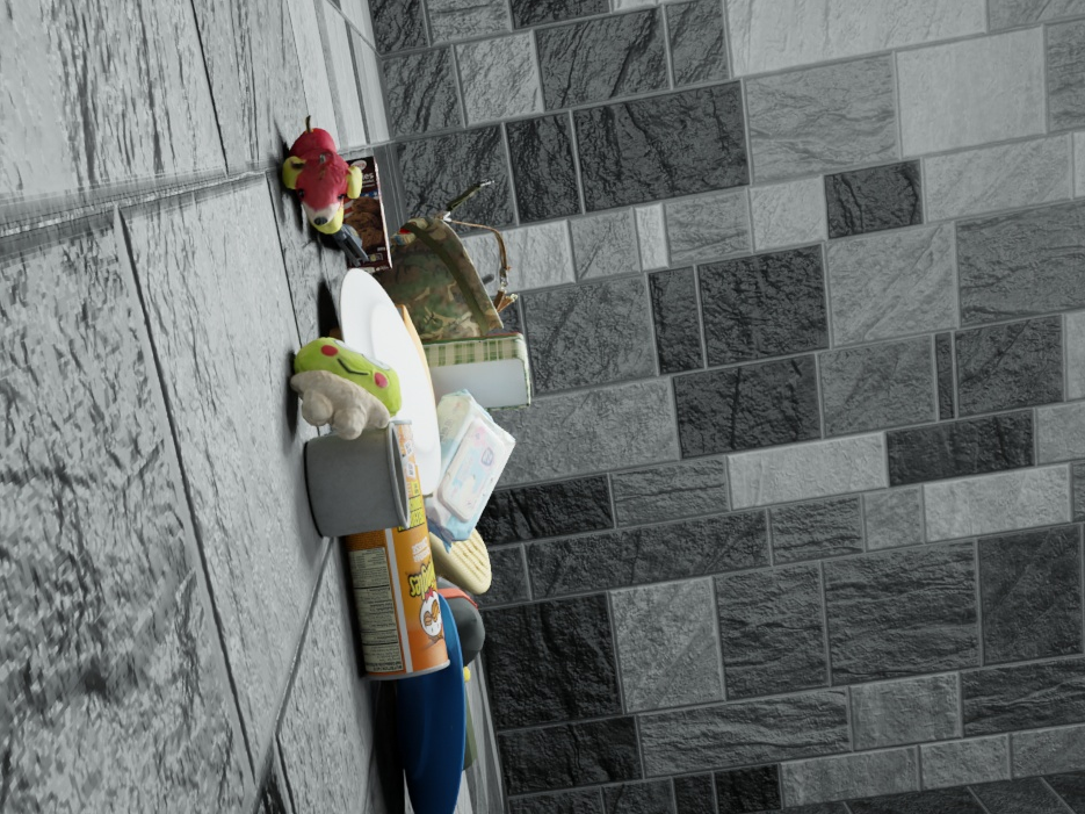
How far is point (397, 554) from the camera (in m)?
0.897
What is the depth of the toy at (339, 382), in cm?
81.5
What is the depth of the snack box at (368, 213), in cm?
133.4
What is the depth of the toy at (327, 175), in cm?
95.5
